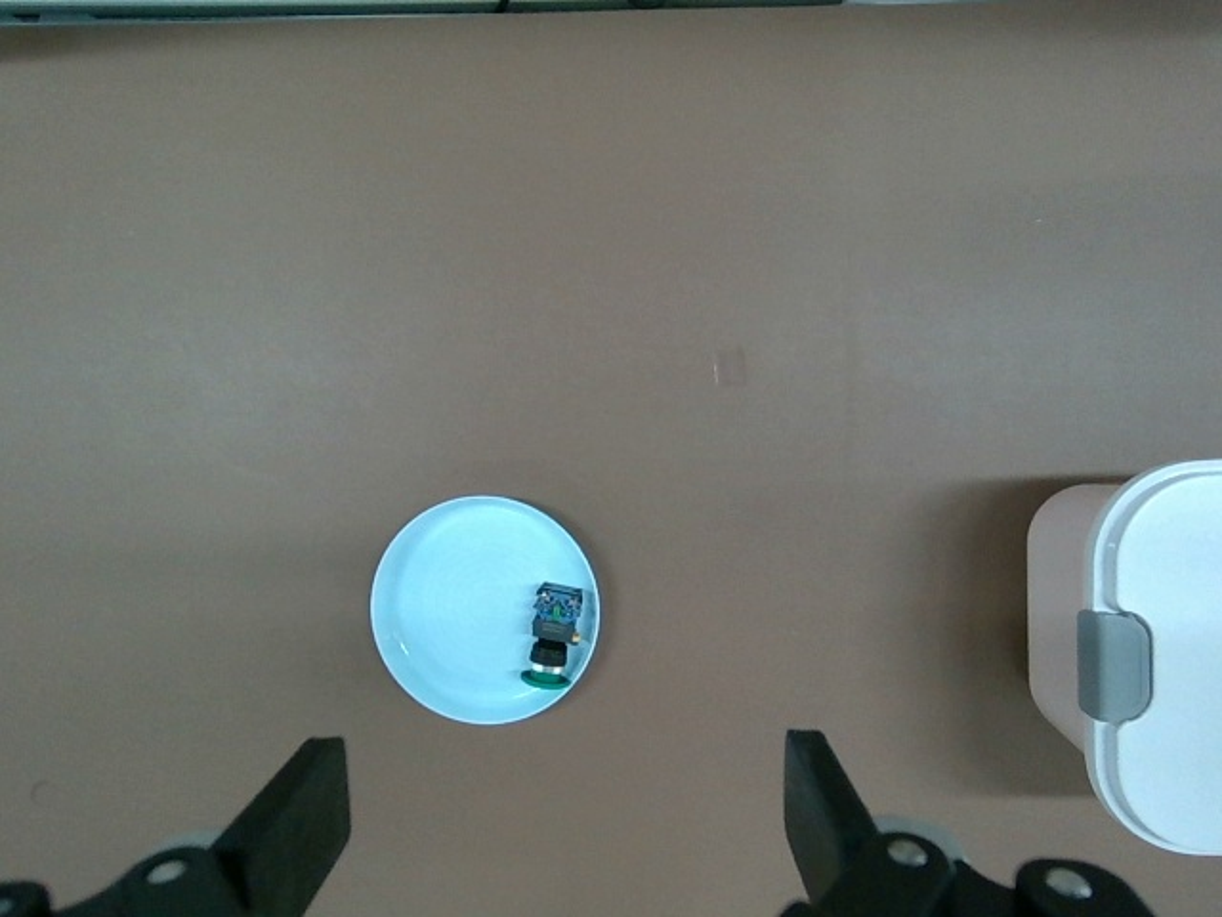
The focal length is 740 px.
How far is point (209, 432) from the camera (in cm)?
61.3
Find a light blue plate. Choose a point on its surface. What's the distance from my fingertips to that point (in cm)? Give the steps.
Where the fingertips would meet: pixel (570, 746), depth ≈ 16.4 cm
Light blue plate: pixel (461, 574), depth ≈ 60.2 cm
Forward = object depth − fingertip depth = 60.2 − 16.4 = 43.8 cm
Right of the fingertips ≈ -11.7 cm
Down from the fingertips ≈ 2.5 cm
Distance = √(forward² + right² + down²) = √(43.8² + (-11.7)² + 2.5²) = 45.4 cm
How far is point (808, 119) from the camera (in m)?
0.58
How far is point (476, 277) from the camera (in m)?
0.59
